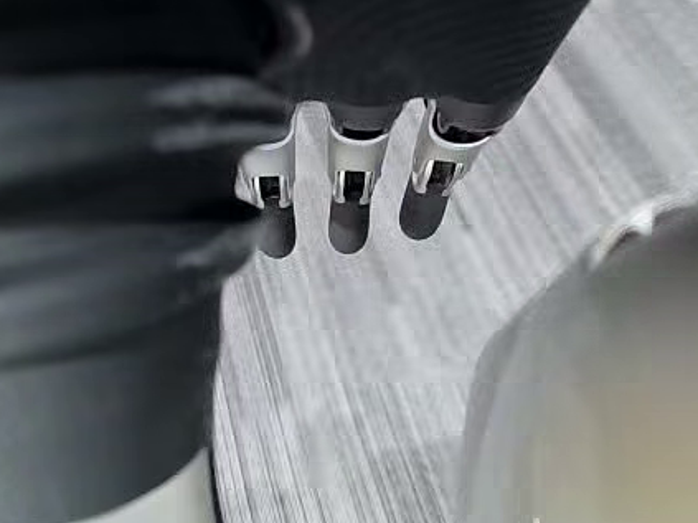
How far off is the surface at [38, 339] from whoever took this picture?
2.0 inches
What's the distance to the surface at [424, 517] from the camera position?
22.4 inches
What's the distance from my viewpoint to the surface at [203, 306]?
2.5 inches
Depth check: which is nearer the camera, the surface at [621, 83] or the surface at [134, 482]?
the surface at [134, 482]
Depth of the surface at [586, 167] from the viewer?
24.6 inches
In this picture, how far from the camera is the surface at [697, 131]?
23.1 inches
The surface at [621, 83] is how far from the surface at [38, 339]?
28.7 inches
